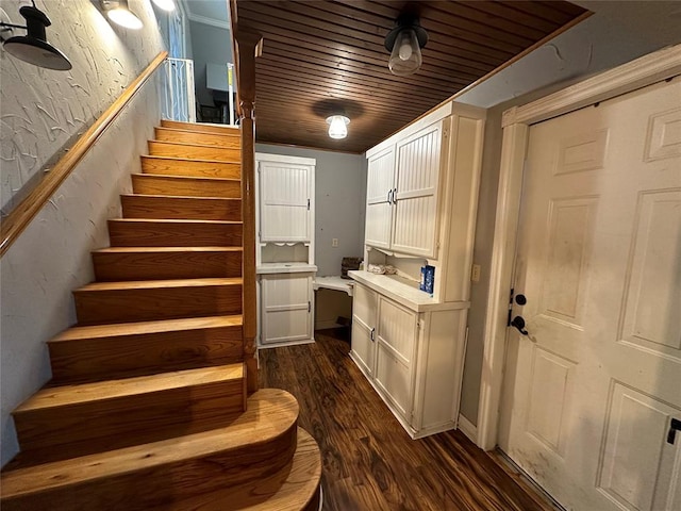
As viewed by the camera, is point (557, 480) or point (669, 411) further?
point (557, 480)

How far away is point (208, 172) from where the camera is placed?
2.49 metres

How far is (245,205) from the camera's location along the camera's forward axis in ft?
4.69

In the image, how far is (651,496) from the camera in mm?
1097

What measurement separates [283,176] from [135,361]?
7.04 ft

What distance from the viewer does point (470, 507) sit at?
4.59ft

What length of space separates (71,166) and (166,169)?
1.27m

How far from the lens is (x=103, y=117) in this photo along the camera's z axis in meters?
1.54

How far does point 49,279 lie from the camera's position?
51.1 inches

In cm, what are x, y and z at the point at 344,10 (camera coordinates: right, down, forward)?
(2, -114, 127)

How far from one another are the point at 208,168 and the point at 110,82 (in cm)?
82

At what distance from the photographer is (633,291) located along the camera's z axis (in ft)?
3.73

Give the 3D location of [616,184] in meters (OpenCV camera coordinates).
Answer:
(1.19, -0.30, 1.18)

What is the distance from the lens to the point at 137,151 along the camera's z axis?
2307 mm

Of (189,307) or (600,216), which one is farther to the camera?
(189,307)

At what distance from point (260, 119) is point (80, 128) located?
1.45m

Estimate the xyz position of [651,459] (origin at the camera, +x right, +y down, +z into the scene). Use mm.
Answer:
(1241, 812, 1096)

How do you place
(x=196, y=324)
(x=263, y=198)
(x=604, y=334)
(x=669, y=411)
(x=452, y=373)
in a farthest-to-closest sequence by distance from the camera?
(x=263, y=198), (x=452, y=373), (x=196, y=324), (x=604, y=334), (x=669, y=411)

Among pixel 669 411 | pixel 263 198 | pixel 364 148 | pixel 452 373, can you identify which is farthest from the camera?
pixel 364 148

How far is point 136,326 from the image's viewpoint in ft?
4.83

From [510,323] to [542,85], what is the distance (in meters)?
1.35

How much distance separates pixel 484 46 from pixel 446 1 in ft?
1.48

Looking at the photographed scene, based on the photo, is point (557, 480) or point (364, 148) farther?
point (364, 148)
